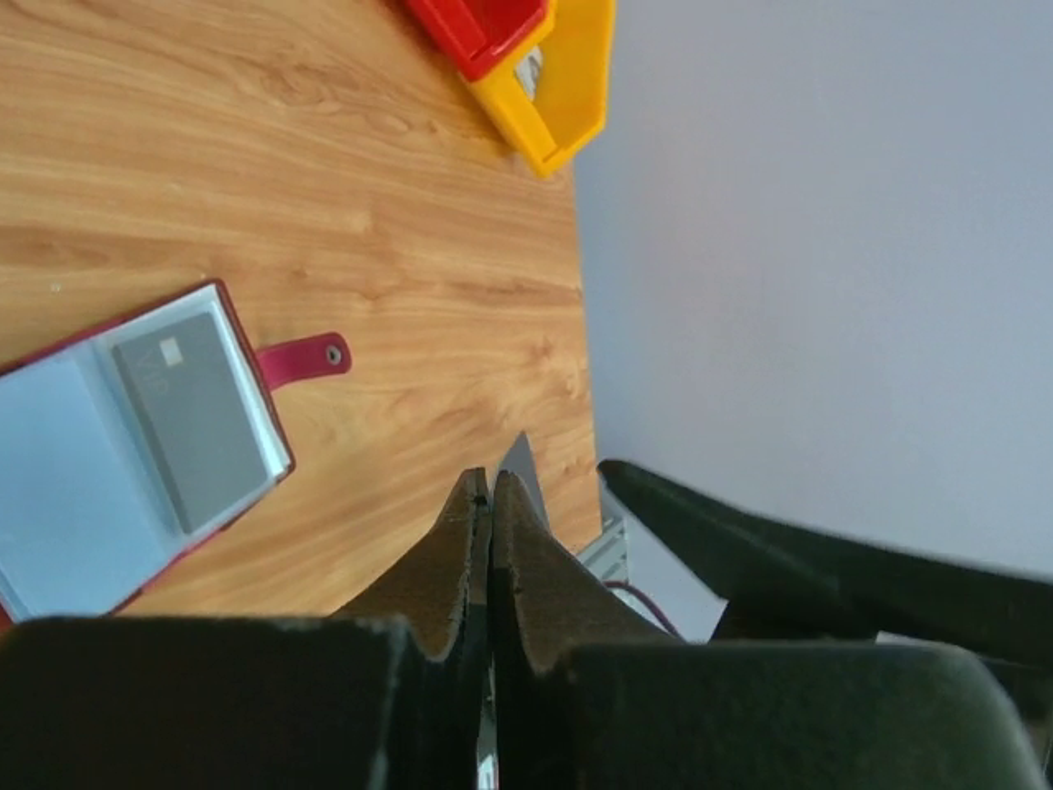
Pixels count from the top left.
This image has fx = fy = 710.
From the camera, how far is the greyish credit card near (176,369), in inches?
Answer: Somewhere near 11.8 inches.
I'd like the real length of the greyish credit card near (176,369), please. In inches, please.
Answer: That's around 3.3 inches.
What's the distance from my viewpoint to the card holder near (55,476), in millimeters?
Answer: The camera is 255 millimeters from the card holder near (55,476).
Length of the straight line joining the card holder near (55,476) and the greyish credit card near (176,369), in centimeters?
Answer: roughly 6.6 centimeters
